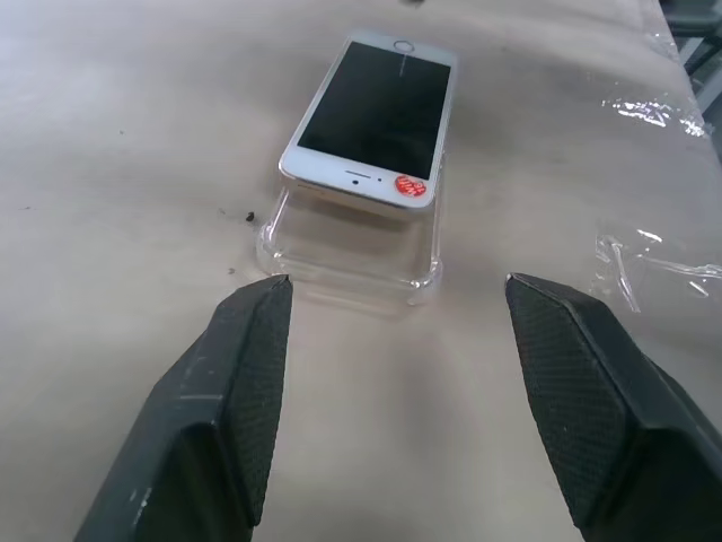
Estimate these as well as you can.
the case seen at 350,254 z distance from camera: 149 mm
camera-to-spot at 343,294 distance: 139 mm
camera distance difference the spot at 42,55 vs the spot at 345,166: 27 mm
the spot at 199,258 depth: 139 mm
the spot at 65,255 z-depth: 130 mm
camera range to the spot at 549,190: 188 mm
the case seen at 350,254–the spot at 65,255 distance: 86 mm
